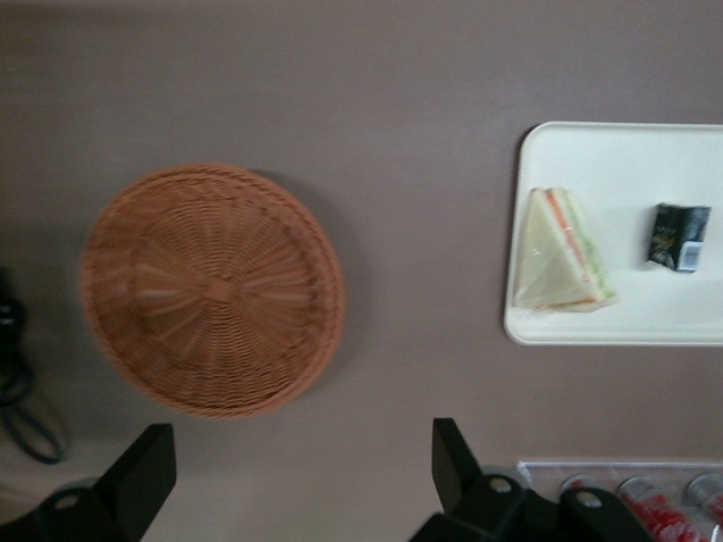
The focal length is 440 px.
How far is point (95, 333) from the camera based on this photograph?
0.495 meters

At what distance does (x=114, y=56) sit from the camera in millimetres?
483

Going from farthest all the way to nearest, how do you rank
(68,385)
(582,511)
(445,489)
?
(68,385)
(445,489)
(582,511)

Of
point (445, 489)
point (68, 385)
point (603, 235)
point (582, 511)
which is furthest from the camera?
point (68, 385)

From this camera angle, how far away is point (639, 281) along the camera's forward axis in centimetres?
54.2

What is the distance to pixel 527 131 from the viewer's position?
0.502m

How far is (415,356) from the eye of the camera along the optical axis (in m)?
0.566

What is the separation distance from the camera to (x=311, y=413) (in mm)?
584

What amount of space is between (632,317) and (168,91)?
24.39 inches

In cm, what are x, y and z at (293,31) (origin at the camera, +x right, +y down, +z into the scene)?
(-7.4, -25.9, 47.8)

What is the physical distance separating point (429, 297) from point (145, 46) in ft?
1.403

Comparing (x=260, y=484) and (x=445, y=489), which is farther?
(x=260, y=484)

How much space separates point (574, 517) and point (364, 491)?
584 millimetres

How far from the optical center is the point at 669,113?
497 millimetres

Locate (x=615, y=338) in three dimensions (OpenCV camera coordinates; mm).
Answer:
(327, 86, 560)

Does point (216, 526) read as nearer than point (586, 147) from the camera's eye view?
No

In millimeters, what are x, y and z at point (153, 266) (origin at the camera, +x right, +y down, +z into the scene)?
(-246, -5, 521)

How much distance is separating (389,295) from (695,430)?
46.3 cm

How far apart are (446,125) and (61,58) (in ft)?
1.405

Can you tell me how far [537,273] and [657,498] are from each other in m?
0.354

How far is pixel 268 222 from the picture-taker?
51.1cm

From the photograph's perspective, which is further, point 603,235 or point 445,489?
point 603,235

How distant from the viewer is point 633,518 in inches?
3.60
